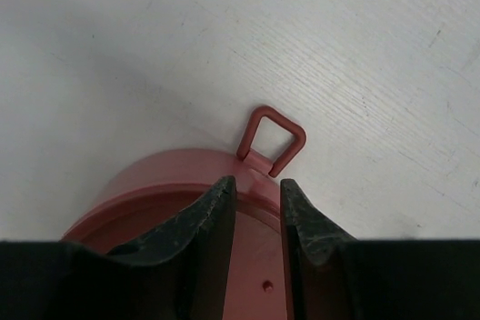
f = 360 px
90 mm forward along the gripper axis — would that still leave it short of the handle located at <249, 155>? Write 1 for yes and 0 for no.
0

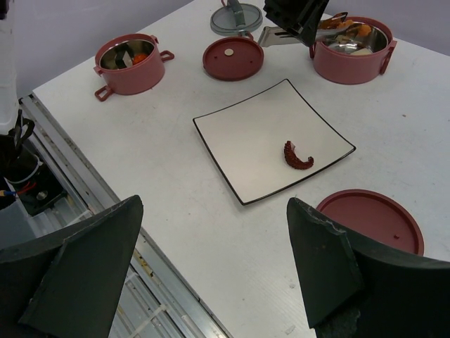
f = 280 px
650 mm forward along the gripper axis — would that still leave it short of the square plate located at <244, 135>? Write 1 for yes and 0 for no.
0

